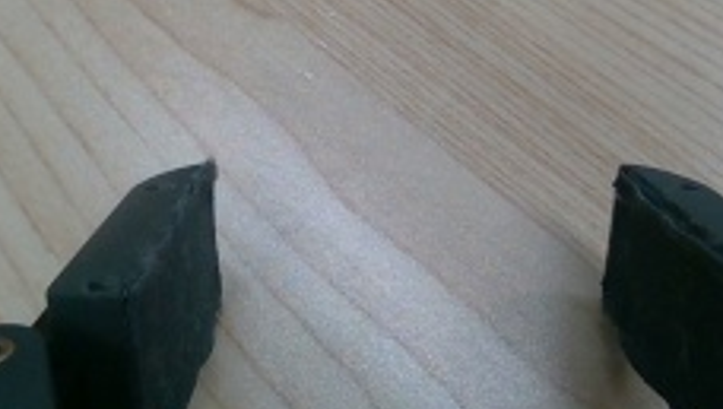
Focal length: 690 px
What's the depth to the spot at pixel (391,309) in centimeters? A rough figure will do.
roughly 11 centimeters
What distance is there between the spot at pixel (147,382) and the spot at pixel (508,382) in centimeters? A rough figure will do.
roughly 6 centimeters
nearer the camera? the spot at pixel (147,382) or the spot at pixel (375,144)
the spot at pixel (147,382)
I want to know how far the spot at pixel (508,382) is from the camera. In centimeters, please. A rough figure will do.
roughly 10 centimeters
